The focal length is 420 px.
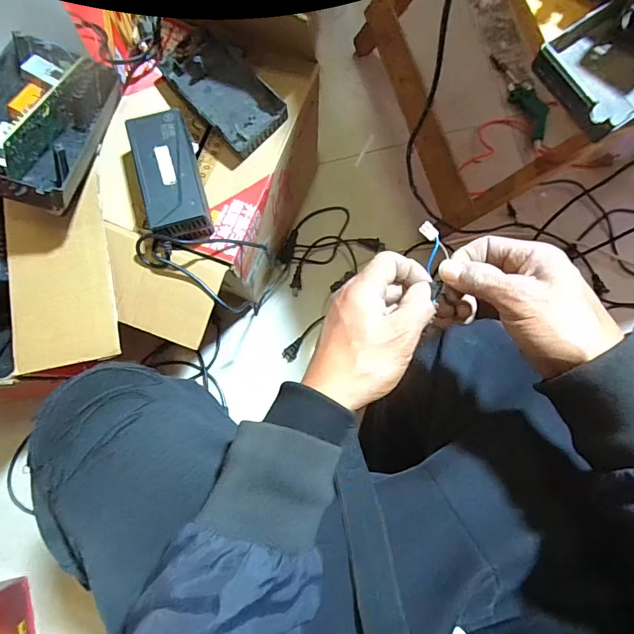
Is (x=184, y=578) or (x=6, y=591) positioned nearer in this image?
(x=184, y=578)

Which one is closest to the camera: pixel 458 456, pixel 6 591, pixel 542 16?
pixel 542 16

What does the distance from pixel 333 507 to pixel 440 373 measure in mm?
209

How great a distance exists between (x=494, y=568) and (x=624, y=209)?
0.81 m

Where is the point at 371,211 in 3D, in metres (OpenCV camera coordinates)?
(0.108, -0.211, 0.844)

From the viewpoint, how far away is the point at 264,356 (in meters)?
0.81

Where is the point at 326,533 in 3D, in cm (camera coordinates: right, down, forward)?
(0.8, 17.5, 34.0)

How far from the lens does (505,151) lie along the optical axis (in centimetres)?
84.2

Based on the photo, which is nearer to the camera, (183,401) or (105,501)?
(105,501)

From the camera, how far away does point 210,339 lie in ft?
2.68

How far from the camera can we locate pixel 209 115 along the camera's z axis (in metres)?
0.57

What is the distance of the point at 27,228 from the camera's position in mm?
546

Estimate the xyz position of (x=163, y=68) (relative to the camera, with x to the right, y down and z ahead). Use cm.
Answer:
(-21.0, -34.0, 57.5)

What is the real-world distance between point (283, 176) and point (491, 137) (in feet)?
1.59

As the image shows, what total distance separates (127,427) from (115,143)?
43.3 centimetres

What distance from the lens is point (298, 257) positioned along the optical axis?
844mm

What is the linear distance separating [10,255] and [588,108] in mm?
637

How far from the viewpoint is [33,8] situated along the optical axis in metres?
0.48

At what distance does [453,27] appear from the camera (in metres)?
0.81

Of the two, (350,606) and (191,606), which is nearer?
(191,606)

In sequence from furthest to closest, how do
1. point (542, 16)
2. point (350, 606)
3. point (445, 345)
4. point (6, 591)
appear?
point (6, 591) > point (445, 345) > point (350, 606) > point (542, 16)

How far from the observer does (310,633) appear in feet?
1.05

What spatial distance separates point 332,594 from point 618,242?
945 mm
